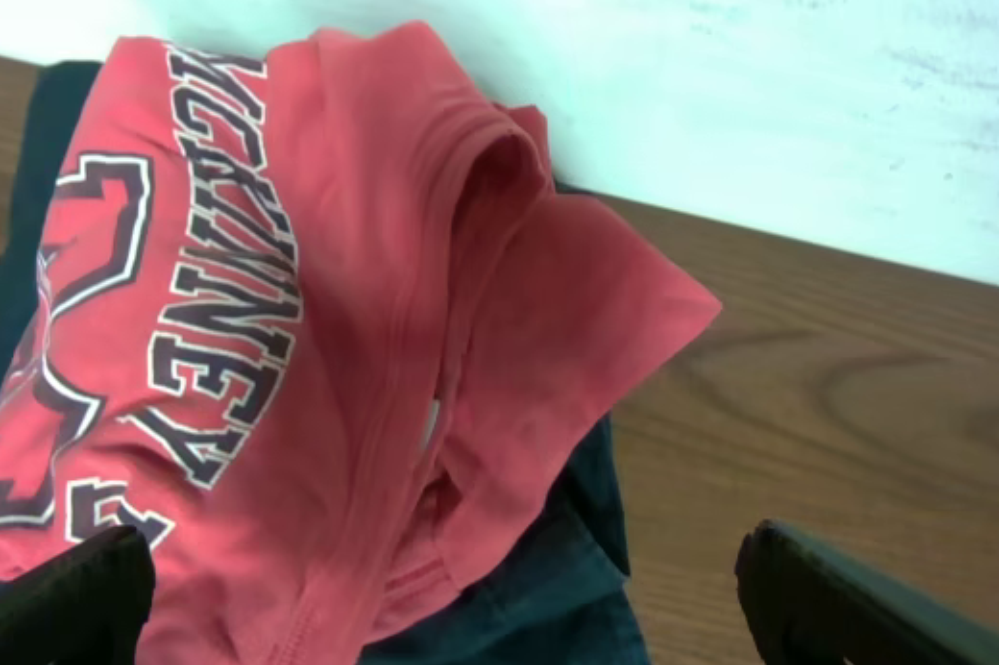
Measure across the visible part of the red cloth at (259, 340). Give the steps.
Actual size ~ 20.4 cm
Edges: (43, 243), (556, 474)
Size in pixels = sqrt((556 - 43)**2 + (474 - 243)**2) = 563 px
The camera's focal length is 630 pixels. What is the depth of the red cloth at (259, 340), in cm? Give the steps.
Distance = focal length * actual size / size in pixels = 630 * 20.4 / 563 = 22.8 cm
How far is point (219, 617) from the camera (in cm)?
18.3
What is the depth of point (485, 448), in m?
0.21
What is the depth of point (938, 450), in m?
0.38
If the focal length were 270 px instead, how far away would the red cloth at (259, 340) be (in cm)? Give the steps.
Distance = focal length * actual size / size in pixels = 270 * 20.4 / 563 = 9.8 cm
